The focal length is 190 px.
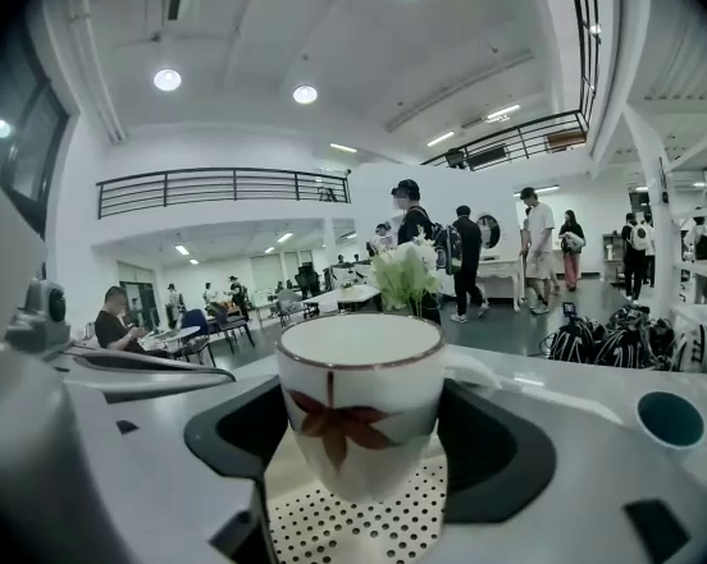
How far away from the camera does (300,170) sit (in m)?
4.774

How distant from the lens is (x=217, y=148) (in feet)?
11.550

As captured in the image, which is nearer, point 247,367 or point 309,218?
point 247,367

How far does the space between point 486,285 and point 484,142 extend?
13.936 feet

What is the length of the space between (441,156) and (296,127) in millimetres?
4006

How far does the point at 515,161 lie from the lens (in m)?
2.927

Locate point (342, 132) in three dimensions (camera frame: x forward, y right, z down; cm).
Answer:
(515.8, -39.4, -463.6)

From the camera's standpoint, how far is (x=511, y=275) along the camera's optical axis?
225.1 centimetres

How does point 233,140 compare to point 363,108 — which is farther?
point 363,108

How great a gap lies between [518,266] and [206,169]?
6113 mm

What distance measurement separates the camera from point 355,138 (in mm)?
5460

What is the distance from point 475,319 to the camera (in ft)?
7.753

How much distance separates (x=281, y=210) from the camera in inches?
166.82

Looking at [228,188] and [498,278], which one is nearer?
[498,278]

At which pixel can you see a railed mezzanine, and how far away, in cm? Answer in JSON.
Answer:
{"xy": [213, 188], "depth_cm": 353.5}

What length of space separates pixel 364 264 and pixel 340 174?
3007 millimetres

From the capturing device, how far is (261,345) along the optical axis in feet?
9.934

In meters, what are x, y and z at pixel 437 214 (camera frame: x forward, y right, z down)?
(3.296, 1.541, -1.271)
